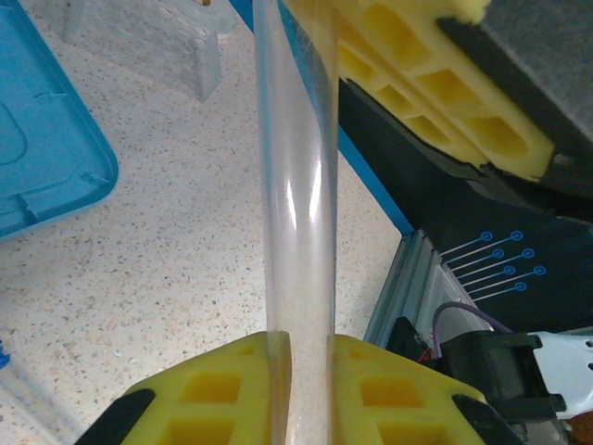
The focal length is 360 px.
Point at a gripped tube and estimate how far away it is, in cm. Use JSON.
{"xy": [295, 36], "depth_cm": 5.7}
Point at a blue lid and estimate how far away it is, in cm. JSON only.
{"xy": [58, 162], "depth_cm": 24.7}
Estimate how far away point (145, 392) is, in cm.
6.3
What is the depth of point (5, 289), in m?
0.203
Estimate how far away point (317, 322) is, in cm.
6.7
